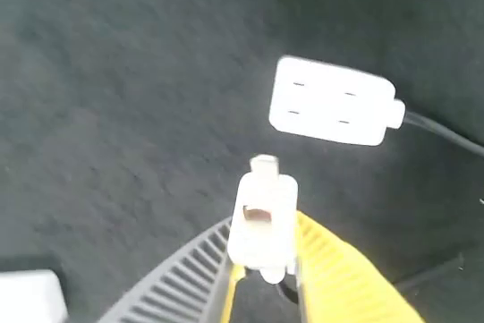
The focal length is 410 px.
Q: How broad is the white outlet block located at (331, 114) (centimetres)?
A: About 3.1 centimetres across.
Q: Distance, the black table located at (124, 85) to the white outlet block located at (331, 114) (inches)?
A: 3.8 inches
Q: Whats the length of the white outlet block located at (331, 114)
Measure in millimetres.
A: around 60 millimetres
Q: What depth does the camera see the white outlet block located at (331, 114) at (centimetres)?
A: Roughly 17.2 centimetres from the viewpoint.
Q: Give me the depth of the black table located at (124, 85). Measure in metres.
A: Roughly 0.189 metres from the viewpoint.
